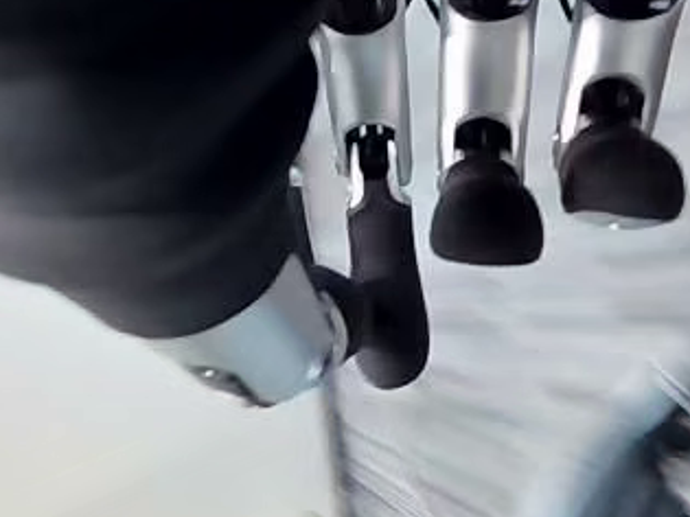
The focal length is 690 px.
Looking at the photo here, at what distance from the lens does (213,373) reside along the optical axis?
0.381 feet

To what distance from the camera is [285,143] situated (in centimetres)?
7.9

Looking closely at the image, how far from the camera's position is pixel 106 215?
76 mm

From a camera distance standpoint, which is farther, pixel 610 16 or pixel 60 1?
pixel 610 16

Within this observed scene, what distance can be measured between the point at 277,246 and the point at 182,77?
0.111 feet

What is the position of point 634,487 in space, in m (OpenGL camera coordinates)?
(0.107, -0.085, -0.247)

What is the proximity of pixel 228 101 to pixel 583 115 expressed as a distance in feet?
0.295

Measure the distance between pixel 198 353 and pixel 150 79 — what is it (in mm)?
54

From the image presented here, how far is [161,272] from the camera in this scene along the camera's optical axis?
87 millimetres

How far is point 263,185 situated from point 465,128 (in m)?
0.081

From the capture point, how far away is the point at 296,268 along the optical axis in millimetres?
111

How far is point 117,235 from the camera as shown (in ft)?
0.260

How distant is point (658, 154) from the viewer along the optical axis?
134 mm

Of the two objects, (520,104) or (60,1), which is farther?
(520,104)

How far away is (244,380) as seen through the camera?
12.0 cm

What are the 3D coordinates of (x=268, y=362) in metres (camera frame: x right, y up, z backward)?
(-0.013, -0.018, -0.117)

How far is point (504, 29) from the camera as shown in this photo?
0.141 meters

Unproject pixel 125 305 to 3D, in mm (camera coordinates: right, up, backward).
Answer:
(-28, -6, -93)

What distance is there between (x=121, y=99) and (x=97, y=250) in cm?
2.3

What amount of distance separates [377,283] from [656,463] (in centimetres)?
16.8
